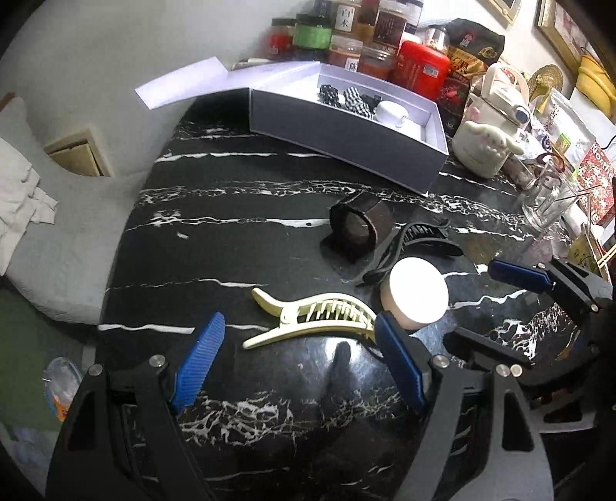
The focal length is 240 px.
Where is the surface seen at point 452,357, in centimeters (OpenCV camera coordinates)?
(11.6, 8.4, 13.8)

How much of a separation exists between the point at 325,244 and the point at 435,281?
0.089 meters

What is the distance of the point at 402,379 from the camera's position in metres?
0.075

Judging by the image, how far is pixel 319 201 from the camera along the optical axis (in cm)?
20.8

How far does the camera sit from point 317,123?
22.5cm

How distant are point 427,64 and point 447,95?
0.301ft

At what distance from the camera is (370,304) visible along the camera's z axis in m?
0.159

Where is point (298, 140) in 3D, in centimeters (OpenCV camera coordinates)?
(-0.2, -12.2, 25.1)

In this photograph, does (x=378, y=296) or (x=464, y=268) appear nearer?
(x=378, y=296)

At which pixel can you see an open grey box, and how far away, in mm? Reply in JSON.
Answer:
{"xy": [327, 123], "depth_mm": 221}

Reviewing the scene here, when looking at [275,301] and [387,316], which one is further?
[275,301]

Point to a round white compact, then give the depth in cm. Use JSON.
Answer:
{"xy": [418, 295], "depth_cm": 14.1}

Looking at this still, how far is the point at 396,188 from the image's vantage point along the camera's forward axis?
0.235m

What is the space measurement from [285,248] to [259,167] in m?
0.100

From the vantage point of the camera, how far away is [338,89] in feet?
1.201

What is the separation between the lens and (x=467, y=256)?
196mm

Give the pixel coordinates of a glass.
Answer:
(547, 193)

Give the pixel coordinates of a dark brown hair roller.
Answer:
(360, 226)

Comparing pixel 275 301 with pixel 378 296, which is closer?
pixel 275 301

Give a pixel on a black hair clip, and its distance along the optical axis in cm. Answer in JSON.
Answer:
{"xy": [416, 239], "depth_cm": 17.5}

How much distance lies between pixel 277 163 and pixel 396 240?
0.141 metres

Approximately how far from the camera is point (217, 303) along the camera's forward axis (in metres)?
0.147
